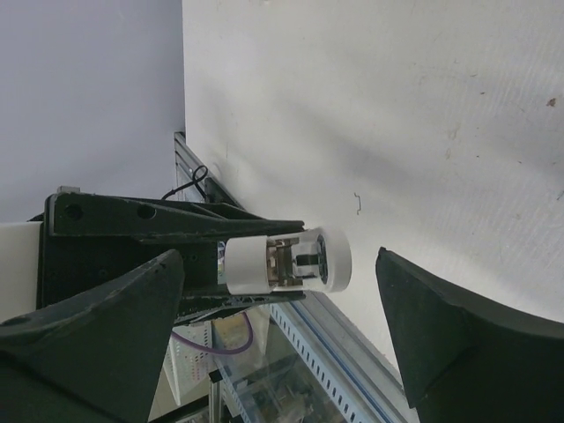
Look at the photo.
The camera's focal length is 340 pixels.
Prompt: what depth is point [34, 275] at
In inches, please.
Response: 6.8 in.

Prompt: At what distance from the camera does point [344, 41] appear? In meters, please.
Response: 0.277 m.

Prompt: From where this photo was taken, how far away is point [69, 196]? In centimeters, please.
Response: 16.4 cm.

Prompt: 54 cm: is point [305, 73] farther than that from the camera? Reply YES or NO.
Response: NO.

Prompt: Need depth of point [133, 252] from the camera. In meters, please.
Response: 0.187 m.

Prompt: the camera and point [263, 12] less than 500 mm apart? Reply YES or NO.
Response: YES.

